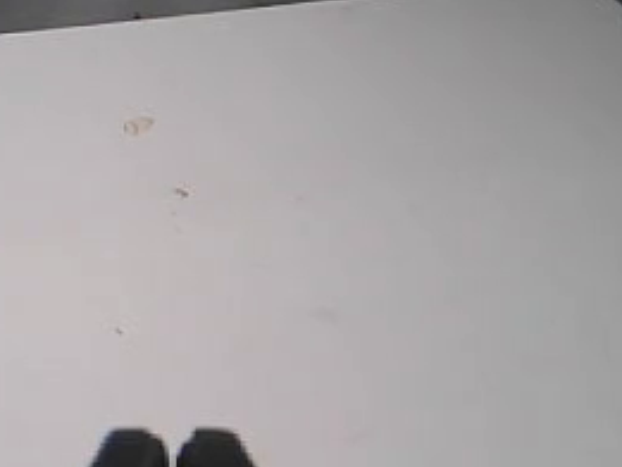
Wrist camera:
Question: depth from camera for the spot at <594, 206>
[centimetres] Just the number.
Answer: 51.4

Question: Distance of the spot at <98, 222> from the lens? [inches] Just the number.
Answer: 19.5

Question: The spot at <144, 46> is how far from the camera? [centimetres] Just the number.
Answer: 65.0

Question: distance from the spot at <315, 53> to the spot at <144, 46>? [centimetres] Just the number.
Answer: 9.5

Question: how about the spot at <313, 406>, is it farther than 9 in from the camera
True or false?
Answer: True

